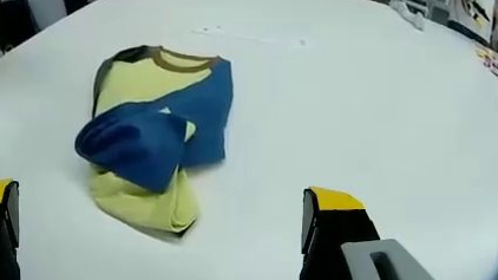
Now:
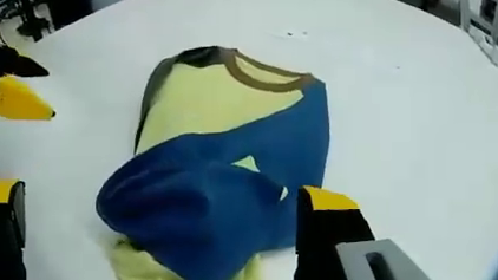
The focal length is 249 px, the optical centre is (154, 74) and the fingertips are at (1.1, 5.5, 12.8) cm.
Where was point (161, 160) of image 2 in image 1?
[112, 118]
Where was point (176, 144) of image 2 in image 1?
[121, 109]
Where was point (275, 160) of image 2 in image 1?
[190, 112]
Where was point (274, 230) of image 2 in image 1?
[191, 153]
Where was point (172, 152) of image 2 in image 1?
[119, 113]
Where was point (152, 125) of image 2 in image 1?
[103, 102]
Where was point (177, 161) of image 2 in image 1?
[122, 115]
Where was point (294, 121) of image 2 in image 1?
[205, 88]
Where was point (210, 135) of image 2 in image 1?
[144, 102]
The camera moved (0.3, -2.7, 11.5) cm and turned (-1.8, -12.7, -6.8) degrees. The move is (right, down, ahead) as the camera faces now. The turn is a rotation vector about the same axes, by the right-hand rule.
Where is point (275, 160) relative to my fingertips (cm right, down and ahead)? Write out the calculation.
Match in image 1: (190, 112)
Lens distortion: too large to triangulate
Depth by eye: about 19.1 cm
Right of the camera: about 10.6 cm
Down from the camera: about 7.5 cm
Offset = (right, down, depth) - fingertips = (10.6, 7.5, 19.1) - (1.1, 5.5, 12.8) = (9.5, 2.0, 6.3) cm
Between the fingers? no
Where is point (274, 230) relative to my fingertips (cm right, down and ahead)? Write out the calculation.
Match in image 1: (191, 153)
Lens distortion: too large to triangulate
Depth by eye: about 13.7 cm
Right of the camera: about 8.6 cm
Down from the camera: about 11.1 cm
Offset = (right, down, depth) - fingertips = (8.6, 11.1, 13.7) - (1.1, 5.5, 12.8) = (7.5, 5.6, 0.9) cm
Between the fingers? no
